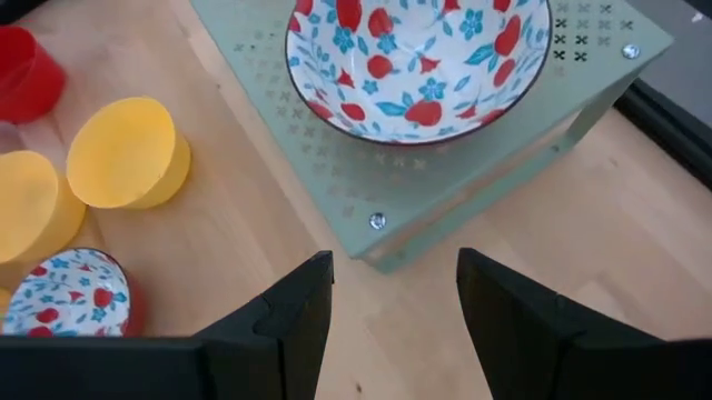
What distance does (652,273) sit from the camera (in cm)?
27.4

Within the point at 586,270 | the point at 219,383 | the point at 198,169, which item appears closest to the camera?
the point at 219,383

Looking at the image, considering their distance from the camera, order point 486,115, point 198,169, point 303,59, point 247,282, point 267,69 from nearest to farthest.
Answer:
1. point 486,115
2. point 303,59
3. point 267,69
4. point 247,282
5. point 198,169

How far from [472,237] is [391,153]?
5.70 inches

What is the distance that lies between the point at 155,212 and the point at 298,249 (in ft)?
0.56

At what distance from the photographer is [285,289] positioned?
0.254ft

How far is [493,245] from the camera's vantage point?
30.7 centimetres

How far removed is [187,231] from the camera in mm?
373

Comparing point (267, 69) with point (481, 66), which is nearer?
point (481, 66)

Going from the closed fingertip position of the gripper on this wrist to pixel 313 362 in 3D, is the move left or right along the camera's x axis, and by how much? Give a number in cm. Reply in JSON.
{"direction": "left", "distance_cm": 2.0}

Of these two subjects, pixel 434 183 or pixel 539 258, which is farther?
pixel 539 258

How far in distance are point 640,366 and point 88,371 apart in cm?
6.3

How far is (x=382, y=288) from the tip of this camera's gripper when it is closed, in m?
0.21

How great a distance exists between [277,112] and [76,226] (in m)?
0.30

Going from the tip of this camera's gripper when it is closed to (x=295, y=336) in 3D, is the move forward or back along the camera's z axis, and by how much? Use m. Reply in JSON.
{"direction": "back", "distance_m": 0.043}

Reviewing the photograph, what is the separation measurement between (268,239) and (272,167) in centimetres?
7.7

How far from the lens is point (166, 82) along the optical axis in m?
0.44

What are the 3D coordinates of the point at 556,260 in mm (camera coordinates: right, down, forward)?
(163, 47, 292)

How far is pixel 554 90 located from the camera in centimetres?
19.5

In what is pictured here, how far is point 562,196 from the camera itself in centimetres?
30.7

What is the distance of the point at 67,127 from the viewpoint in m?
0.45

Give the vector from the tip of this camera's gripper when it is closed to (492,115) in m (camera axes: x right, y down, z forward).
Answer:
(0.046, -0.055, 0.040)

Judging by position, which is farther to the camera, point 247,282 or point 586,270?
point 247,282

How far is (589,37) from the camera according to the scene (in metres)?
0.20

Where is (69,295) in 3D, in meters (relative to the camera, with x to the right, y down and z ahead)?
(-0.273, 0.088, 0.342)

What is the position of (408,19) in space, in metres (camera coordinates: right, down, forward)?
(0.030, -0.105, 0.206)

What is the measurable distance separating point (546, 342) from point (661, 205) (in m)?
0.31
